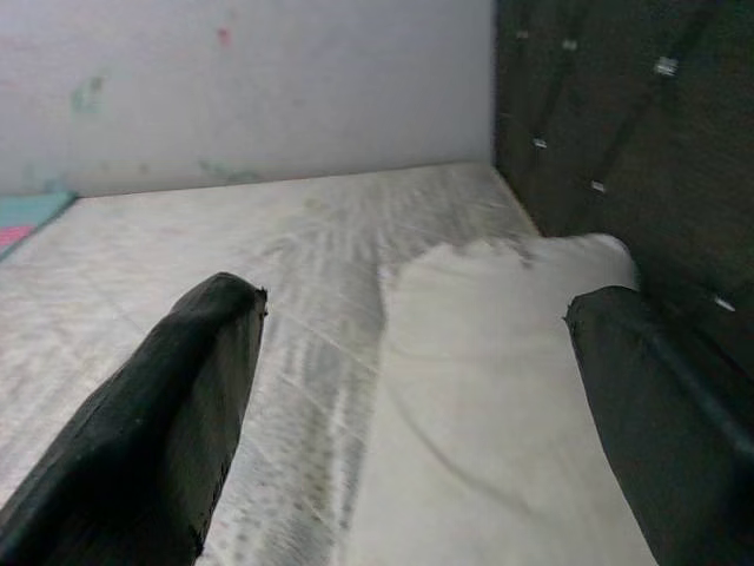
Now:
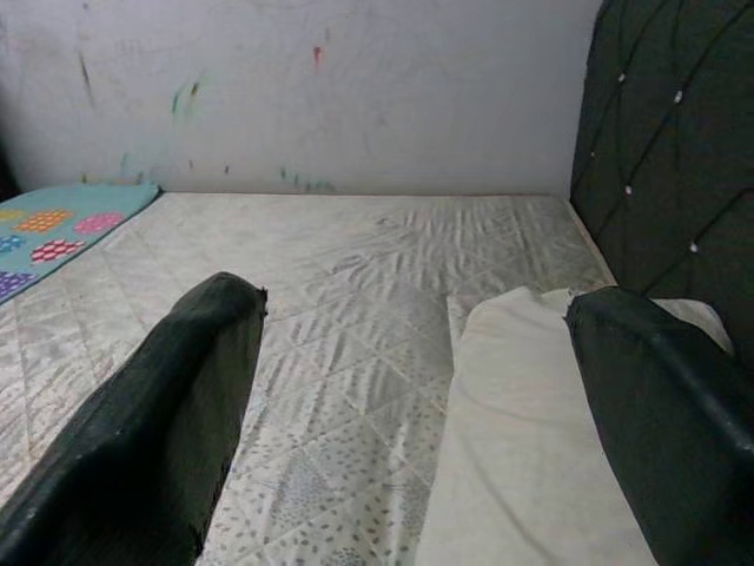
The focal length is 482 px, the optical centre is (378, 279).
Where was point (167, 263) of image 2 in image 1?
[86, 268]
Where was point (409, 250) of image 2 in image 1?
[339, 227]
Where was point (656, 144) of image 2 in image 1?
[558, 93]
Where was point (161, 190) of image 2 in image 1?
[74, 196]
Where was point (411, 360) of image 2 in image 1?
[346, 330]
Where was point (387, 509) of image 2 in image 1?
[329, 475]
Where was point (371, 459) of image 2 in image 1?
[310, 430]
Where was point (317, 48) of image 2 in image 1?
[223, 31]
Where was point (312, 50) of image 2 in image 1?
[218, 32]
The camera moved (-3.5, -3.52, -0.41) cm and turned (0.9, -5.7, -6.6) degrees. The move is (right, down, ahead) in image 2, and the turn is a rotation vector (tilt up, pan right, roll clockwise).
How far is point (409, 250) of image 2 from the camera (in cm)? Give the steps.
Match in image 1: (339, 227)
Lens distortion: small
Without the rotation = (339, 227) rotated by (-0.9, 5.7, 6.6) degrees = (393, 233)
Shift in y = 233 - 250 = -17 px
Pixels from centre = 233 - 279 = -46 px
Depth = (focal length · move down - pixels from centre · move ahead) / shift = (482 · (-3.52) - (-46) · (-0.41)) / (-17) = (-1696.64 - 18.86) / (-17) = -1715.5 / (-17) = 100.9 cm
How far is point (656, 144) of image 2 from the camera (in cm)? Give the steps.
Match in image 1: (558, 93)
Lens distortion: small
Without the rotation = (558, 93) rotated by (-0.9, 5.7, 6.6) degrees = (635, 119)
Shift in y = 119 - 144 = -25 px
Pixels from centre = 119 - 279 = -160 px
Depth = (focal length · move down - pixels from centre · move ahead) / shift = (482 · (-3.52) - (-160) · (-0.41)) / (-25) = (-1696.64 - 65.6) / (-25) = -1762.24 / (-25) = 70.5 cm
